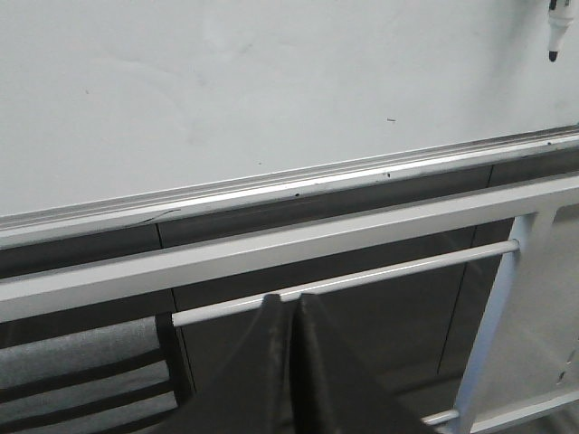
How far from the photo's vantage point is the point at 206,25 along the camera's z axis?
8.60 inches

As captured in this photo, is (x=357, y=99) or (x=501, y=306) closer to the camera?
(x=357, y=99)

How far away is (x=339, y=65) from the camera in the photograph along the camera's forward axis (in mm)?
249

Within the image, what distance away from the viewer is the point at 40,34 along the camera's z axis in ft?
0.66

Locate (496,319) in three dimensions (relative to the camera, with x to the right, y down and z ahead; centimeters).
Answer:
(20.7, 12.1, 45.1)

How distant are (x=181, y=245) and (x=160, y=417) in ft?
0.57

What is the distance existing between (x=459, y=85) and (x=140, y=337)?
274mm

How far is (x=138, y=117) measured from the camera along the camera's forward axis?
234 millimetres

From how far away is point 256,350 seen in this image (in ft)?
0.27

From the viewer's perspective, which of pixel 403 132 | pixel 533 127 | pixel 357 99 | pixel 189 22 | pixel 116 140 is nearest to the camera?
pixel 189 22

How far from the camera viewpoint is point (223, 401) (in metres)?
0.07

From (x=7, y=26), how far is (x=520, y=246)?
393 mm

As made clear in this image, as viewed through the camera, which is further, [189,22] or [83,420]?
[83,420]

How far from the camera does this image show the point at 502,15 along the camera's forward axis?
25.9 centimetres

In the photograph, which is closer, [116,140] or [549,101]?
[116,140]

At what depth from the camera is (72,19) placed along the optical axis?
7.95 inches

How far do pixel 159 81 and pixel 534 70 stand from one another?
231 mm

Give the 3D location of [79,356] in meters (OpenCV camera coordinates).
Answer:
(-0.147, 0.110, 0.313)

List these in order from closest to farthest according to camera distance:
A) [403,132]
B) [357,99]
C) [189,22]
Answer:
[189,22] < [357,99] < [403,132]

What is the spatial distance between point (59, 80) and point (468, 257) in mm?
326

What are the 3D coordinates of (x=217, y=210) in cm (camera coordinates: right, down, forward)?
(-4.5, 0.7, 27.5)

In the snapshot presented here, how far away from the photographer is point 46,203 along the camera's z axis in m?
0.25

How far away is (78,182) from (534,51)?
0.28 metres
